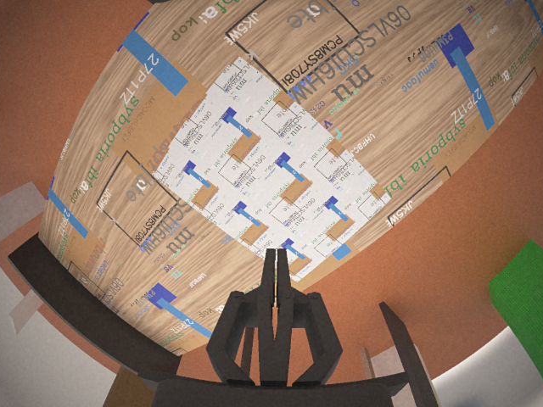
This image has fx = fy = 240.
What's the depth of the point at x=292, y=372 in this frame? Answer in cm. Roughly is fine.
215
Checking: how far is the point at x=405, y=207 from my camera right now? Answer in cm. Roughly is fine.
33
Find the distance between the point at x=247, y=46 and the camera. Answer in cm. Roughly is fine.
25
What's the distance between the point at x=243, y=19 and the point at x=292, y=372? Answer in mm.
2853
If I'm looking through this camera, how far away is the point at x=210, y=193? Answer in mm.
334
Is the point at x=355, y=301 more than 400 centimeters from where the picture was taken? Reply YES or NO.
NO
